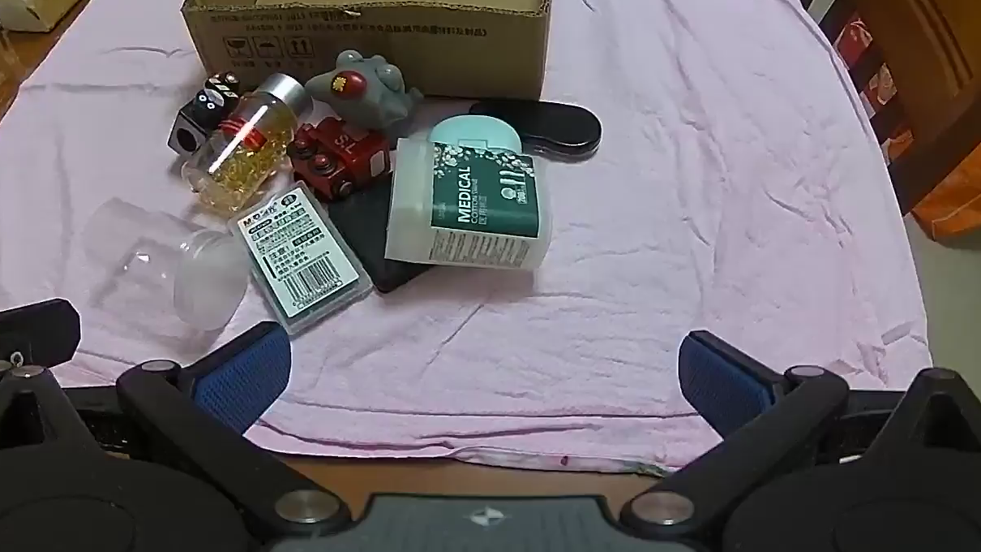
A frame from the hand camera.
* **width across the pill bottle at 464,204 (cm):** 8
* **Euclidean the pink cloth at 734,200–the pill bottle at 464,204 (cm):** 18
* **the pink cloth z-depth (cm):** 36
* **the grey figurine breadth (cm):** 5
